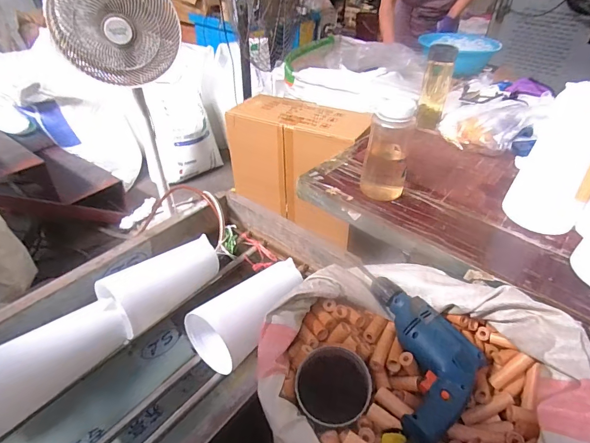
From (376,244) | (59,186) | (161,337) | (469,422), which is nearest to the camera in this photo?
(469,422)

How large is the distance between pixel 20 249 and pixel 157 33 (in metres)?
0.75

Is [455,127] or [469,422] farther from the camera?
[455,127]

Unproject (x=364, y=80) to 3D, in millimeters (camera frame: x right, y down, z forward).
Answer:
(242, -490, 1285)

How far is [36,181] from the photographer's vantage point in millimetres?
1549

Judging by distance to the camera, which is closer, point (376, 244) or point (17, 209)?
point (376, 244)

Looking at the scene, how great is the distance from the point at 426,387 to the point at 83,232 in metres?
1.68

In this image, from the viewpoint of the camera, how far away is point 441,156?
0.94 m

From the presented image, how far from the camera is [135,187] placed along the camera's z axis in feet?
5.93

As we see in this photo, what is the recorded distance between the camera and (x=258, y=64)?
5.843 ft

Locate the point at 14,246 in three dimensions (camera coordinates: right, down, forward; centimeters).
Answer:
(-79.4, 7.1, 108.2)

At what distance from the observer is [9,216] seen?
57.32 inches

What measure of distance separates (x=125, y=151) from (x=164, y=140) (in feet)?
0.81

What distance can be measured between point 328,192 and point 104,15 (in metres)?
0.83

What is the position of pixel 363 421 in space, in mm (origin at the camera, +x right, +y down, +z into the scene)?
(96, 278, 513)

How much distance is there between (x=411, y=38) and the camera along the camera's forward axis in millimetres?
1936

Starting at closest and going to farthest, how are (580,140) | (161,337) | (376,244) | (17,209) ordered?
(580,140) < (161,337) < (376,244) < (17,209)

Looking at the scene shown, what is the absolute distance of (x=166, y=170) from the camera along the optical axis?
168.7 centimetres

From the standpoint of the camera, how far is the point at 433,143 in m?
0.96

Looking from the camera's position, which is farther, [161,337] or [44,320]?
[161,337]

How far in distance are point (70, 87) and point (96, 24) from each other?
644 mm

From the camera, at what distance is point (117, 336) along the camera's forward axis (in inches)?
27.22

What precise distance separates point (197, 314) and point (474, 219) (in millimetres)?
552
